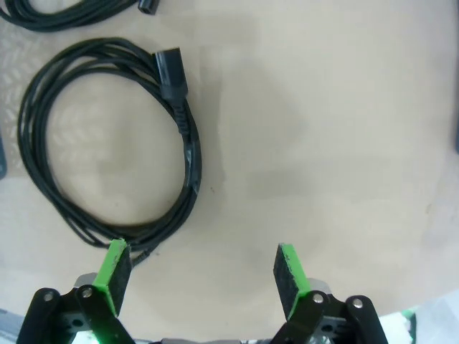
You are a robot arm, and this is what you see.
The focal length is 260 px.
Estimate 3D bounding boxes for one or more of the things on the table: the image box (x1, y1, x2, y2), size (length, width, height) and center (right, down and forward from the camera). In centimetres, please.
- coiled black cable: [17, 38, 202, 266]; [18.9, 15.5, 2.6]; [-9.7, -0.5, 18.1] cm

